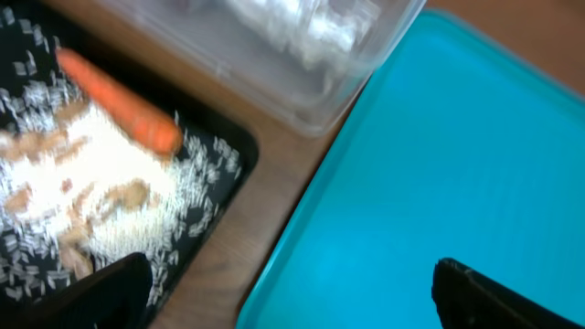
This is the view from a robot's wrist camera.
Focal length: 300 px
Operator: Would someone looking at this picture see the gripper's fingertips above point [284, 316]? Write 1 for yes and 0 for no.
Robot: 1
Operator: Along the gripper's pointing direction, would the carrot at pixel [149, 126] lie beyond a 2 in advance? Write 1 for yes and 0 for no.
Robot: 1
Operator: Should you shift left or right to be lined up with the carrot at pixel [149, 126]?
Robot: Left
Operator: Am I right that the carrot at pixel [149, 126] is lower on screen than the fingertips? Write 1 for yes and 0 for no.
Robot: 0
